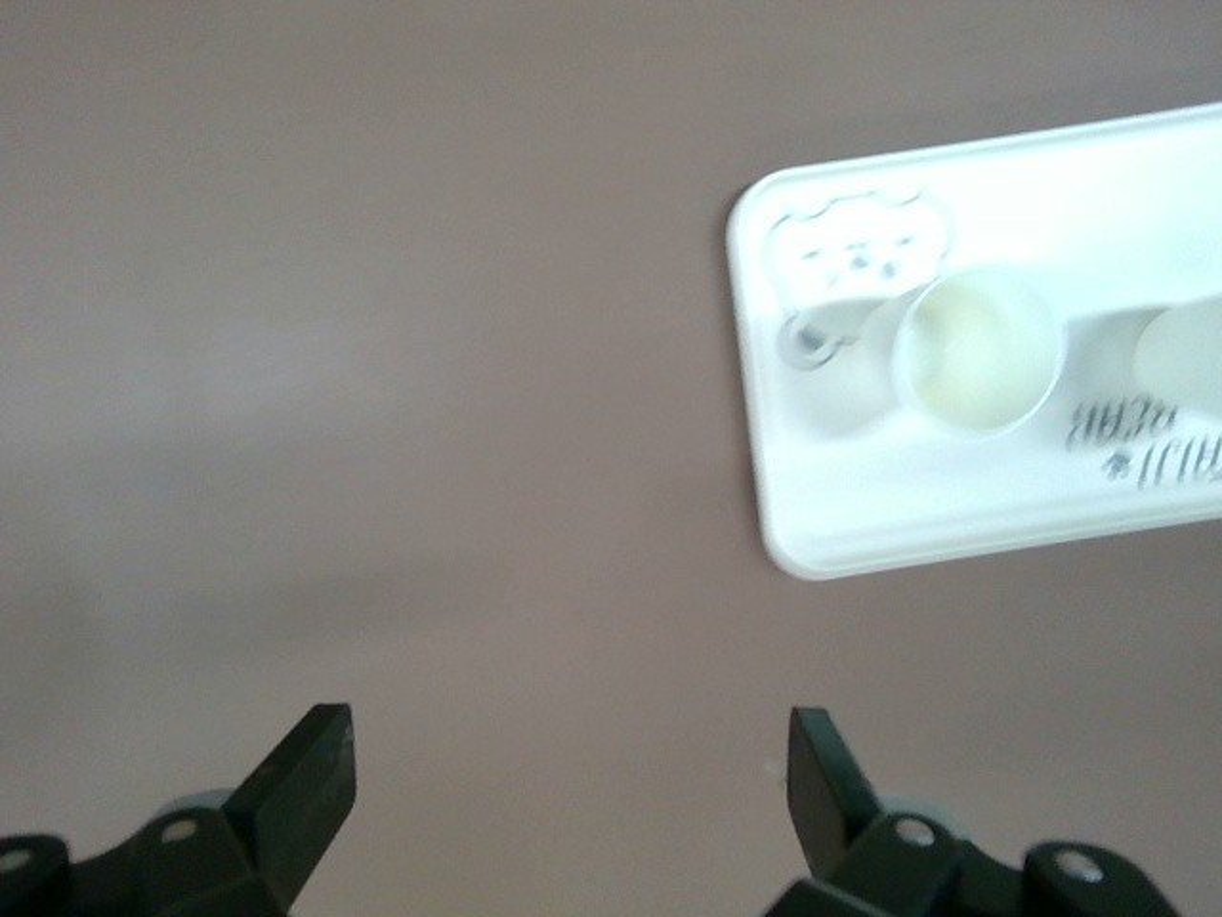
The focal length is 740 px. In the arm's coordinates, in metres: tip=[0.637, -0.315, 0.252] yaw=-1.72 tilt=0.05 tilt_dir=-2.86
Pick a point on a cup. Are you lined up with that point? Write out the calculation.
Cup: at (965, 352)
Where the gripper would land: (588, 514)
Gap right in the image ≈ 0.210 m
Gap up in the image ≈ 0.087 m
Image right, in the arm's axes = (cos(yaw), sin(yaw)) = (cos(-1.72), sin(-1.72)) = (-0.149, -0.989)
Image up, in the arm's axes = (-sin(yaw), cos(yaw)) = (0.989, -0.149)
Move = gap right · image right + gap up · image up = 0.210 · (-0.149, -0.989) + 0.087 · (0.989, -0.149) = (0.055, -0.221) m
Goal = tip + move = (0.637, -0.315) + (0.055, -0.221) = (0.692, -0.536) m
Distance to move = √(0.055² + (-0.221)²) = 0.228 m
Lined up (within 0.02 m)? 0.228 ≥ 0.02, so no
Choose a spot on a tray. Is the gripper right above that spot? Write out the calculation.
Tray: at (1104, 209)
Where the gripper would land: (588, 514)
Gap right in the image ≈ 0.283 m
Gap up in the image ≈ 0.163 m
Image right, in the arm's axes = (cos(yaw), sin(yaw)) = (cos(-1.72), sin(-1.72)) = (-0.149, -0.989)
Image up, in the arm's axes = (-sin(yaw), cos(yaw)) = (0.989, -0.149)
Move = gap right · image right + gap up · image up = 0.283 · (-0.149, -0.989) + 0.163 · (0.989, -0.149) = (0.119, -0.304) m
Goal = tip + move = (0.637, -0.315) + (0.119, -0.304) = (0.756, -0.619) m
Distance to move = √(0.119² + (-0.304)²) = 0.326 m
Lined up (within 0.02 m)? 0.326 ≥ 0.02, so no
